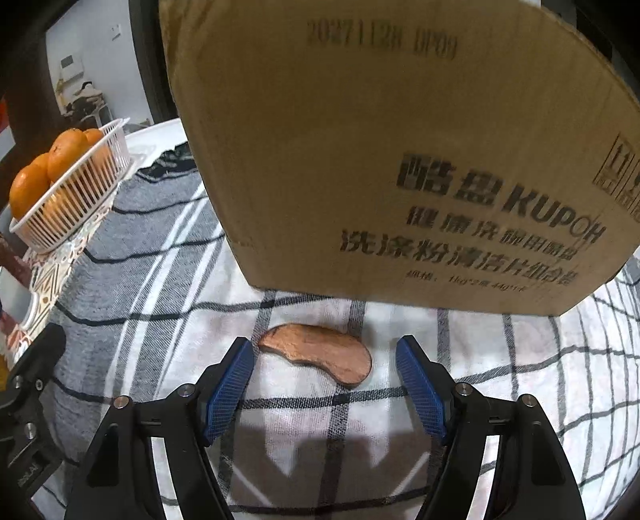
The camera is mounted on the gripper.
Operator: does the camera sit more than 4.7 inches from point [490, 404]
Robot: No.
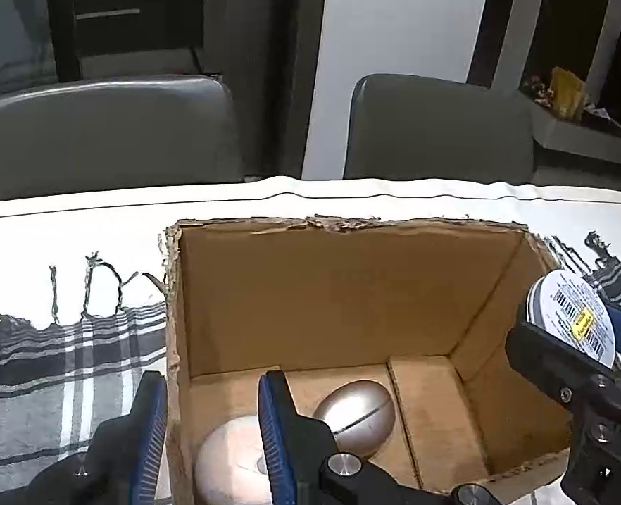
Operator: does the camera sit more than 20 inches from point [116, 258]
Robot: No.
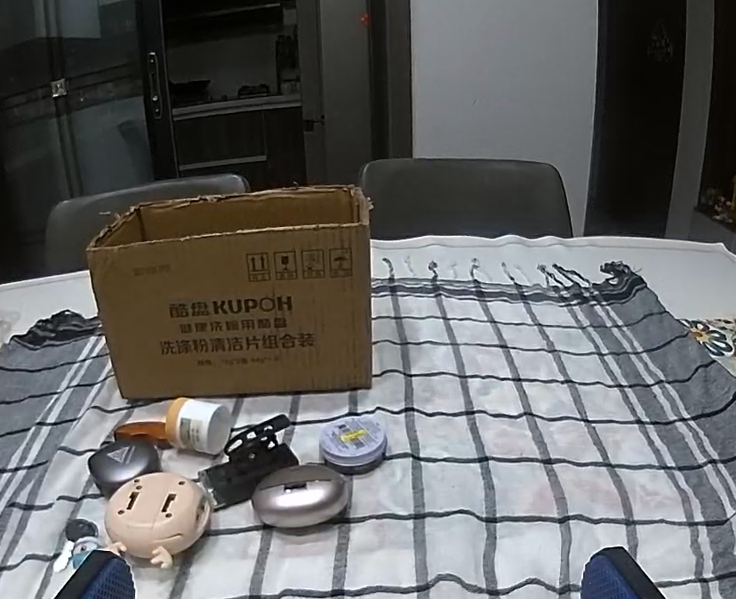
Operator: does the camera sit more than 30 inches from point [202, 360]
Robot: No.
